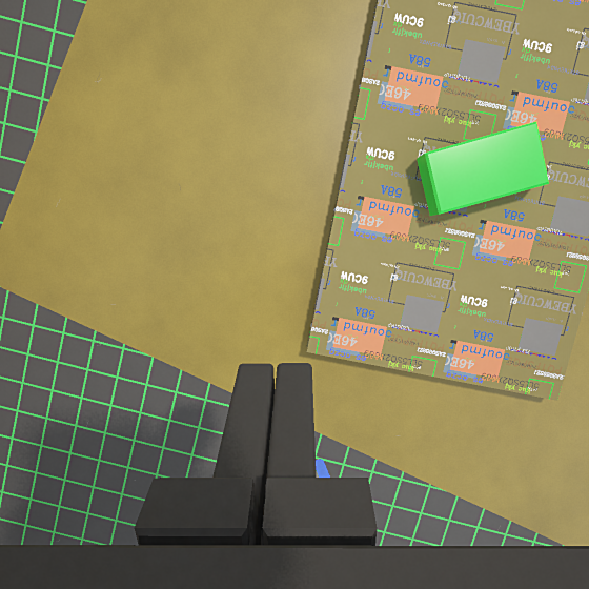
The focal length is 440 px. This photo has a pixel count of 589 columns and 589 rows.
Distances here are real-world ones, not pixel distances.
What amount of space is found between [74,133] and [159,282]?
11.1 cm

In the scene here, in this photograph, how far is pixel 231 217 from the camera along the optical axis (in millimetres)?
290

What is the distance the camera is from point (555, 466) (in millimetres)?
309

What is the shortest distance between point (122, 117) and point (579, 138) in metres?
0.287

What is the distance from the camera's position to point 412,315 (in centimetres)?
28.3

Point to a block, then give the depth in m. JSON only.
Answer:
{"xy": [483, 168], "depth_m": 0.251}

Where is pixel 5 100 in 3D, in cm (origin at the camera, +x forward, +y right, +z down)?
(28.3, -18.8, -12.6)

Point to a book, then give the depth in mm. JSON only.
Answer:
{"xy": [479, 260], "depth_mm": 278}

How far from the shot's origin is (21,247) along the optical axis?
0.968 ft

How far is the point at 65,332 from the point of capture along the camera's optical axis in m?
0.302

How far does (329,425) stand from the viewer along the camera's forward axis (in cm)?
30.7

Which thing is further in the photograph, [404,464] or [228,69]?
[404,464]

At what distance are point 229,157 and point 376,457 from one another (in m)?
0.230

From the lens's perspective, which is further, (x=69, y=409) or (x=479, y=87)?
(x=69, y=409)

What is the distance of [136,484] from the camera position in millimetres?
316

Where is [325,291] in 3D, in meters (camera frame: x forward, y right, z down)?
(0.282, 0.020, -0.002)

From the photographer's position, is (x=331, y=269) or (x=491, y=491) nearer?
(x=331, y=269)

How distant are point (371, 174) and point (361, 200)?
17 millimetres

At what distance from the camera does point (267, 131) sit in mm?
283
